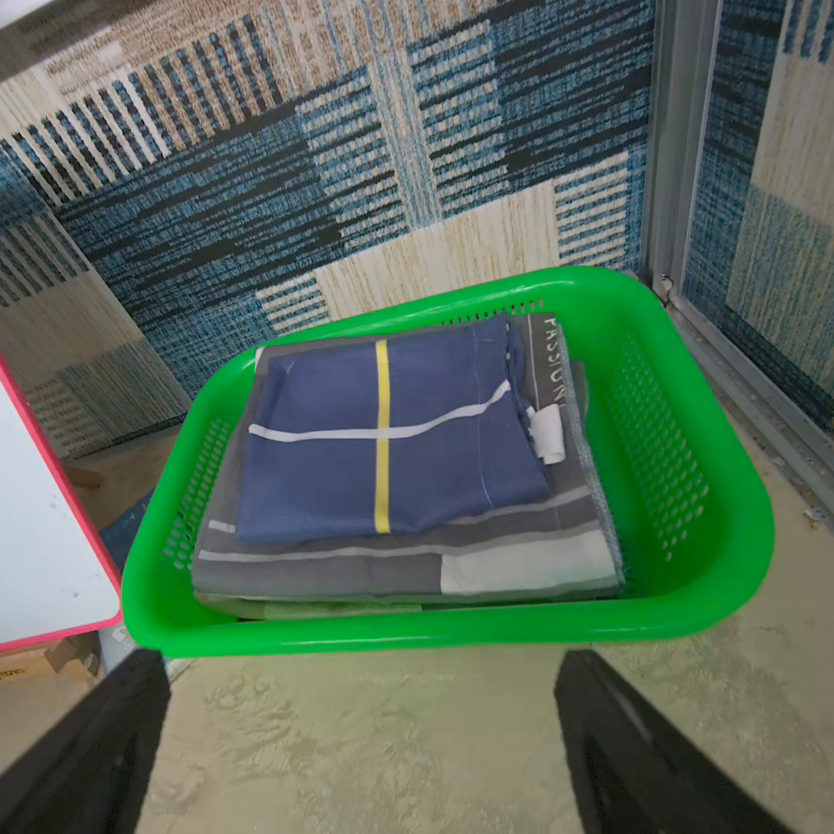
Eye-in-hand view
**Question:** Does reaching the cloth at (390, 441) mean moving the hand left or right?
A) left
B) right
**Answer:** B

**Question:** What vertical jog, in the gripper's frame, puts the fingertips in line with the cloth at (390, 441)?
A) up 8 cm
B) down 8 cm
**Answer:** B

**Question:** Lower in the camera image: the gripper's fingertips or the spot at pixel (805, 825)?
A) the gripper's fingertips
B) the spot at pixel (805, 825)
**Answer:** B

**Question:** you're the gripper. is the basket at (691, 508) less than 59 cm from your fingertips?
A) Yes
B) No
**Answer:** A

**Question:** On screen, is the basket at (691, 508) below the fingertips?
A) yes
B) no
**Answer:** B

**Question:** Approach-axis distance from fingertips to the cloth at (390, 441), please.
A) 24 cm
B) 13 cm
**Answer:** A

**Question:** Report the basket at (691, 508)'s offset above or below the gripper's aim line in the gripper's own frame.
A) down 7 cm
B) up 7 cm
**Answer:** A

